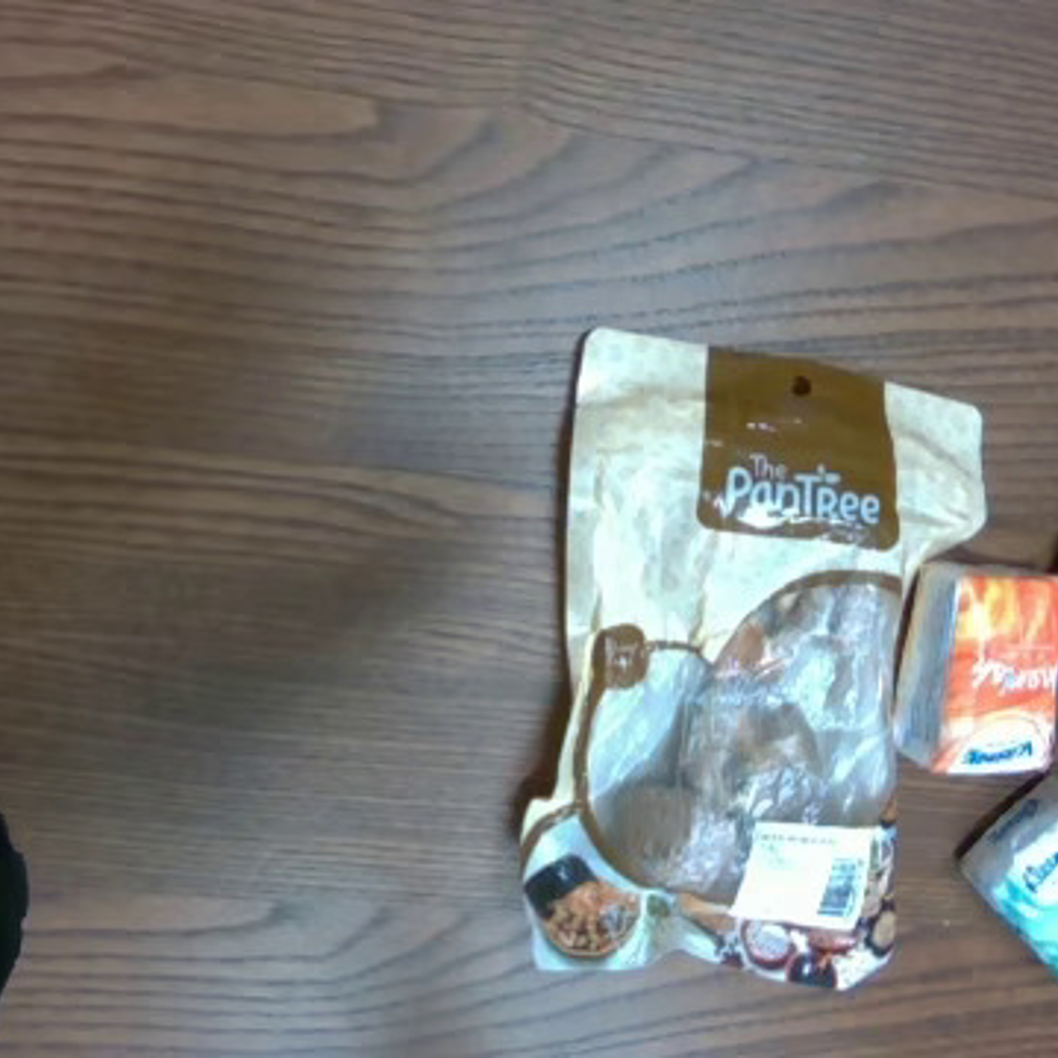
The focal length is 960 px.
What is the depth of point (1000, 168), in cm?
34.3
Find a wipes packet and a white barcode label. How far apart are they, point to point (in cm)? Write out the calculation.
Wipes packet: at (1035, 865), depth ≈ 35.6 cm
White barcode label: at (806, 871), depth ≈ 33.6 cm
Difference in the image plane ≈ 9.3 cm
Depth difference = 35.6 - 33.6 = 2.0 cm
Distance = √(difference in the image plane² + depth difference²) = √(9.3² + 2.0²) = 9.5 cm
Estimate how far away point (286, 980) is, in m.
0.354
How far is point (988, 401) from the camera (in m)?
0.354
